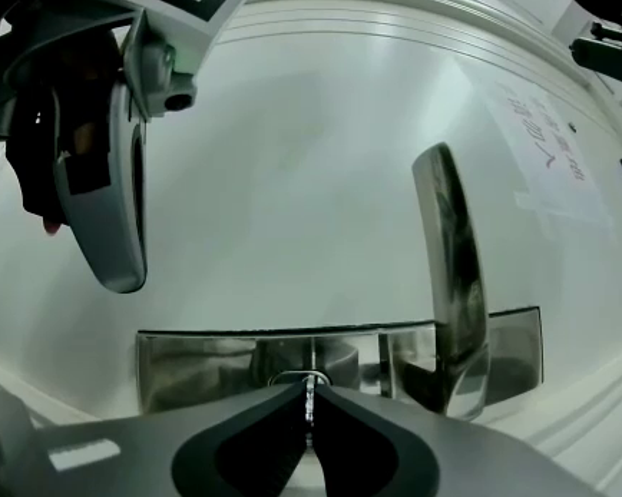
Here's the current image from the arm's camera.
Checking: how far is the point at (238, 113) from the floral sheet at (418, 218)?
Not in frame

At what distance from the camera does the lock plate at (211, 364) appear?
~12.4 cm

